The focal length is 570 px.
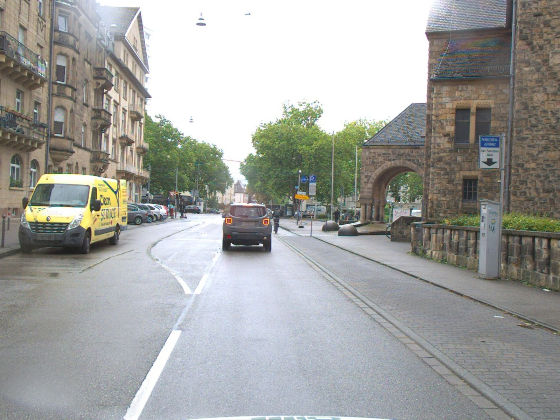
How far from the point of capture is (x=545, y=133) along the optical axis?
20.5 m

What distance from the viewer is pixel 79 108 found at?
46.5 metres

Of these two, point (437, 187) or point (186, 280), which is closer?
point (186, 280)

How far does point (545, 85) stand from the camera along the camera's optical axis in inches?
807

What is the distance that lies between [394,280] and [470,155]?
12466 mm

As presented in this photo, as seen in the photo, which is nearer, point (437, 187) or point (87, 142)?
point (437, 187)

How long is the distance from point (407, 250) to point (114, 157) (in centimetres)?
4578

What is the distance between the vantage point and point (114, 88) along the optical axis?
5860 cm

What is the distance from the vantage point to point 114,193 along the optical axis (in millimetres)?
21344

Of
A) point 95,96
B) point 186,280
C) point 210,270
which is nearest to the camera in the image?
point 186,280

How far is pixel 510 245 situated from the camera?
13232 millimetres

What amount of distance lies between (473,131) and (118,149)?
4575cm

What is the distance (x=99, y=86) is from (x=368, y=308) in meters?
46.8

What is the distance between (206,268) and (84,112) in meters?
38.1

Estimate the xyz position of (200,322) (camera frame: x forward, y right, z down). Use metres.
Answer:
(7.46, -1.05, 1.42)

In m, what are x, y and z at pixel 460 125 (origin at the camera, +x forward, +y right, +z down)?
(24.03, 7.61, -3.39)

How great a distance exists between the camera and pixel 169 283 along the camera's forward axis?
11.2m

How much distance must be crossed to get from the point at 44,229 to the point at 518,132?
16.5 m

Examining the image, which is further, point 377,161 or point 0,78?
point 377,161

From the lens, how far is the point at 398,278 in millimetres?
13014

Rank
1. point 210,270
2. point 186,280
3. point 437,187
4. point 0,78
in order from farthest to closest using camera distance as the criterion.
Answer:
point 0,78 > point 437,187 > point 210,270 > point 186,280

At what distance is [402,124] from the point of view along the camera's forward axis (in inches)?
1917

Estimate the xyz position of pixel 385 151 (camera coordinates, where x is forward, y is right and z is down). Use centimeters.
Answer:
(4757, 888, -468)
